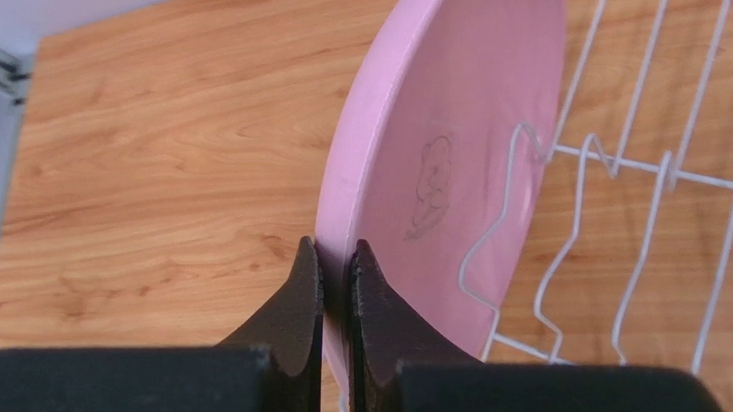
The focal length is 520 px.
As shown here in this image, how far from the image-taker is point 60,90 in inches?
18.92

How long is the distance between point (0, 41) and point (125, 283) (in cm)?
32.6

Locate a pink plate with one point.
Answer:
(449, 134)

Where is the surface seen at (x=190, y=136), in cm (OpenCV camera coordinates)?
(-14.2, -5.6, 41.1)

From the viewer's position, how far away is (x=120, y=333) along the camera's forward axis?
0.386 meters

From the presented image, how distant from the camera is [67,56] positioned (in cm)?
48.9

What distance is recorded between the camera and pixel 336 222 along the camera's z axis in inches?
4.82

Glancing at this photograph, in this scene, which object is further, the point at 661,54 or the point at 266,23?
the point at 266,23

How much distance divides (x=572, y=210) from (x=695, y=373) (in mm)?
99

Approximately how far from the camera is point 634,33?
1.034 feet

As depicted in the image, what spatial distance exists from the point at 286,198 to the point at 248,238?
0.130 ft

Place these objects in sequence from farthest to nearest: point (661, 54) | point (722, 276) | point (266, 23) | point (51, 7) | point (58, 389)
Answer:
point (51, 7) → point (266, 23) → point (661, 54) → point (722, 276) → point (58, 389)

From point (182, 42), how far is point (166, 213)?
6.09 inches

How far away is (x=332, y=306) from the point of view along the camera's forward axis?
0.094 m

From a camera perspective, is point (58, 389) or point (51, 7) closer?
point (58, 389)

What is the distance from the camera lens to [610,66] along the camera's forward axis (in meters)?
0.315

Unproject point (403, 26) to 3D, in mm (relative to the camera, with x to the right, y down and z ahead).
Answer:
(9, -43, 124)

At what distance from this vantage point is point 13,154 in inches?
19.92
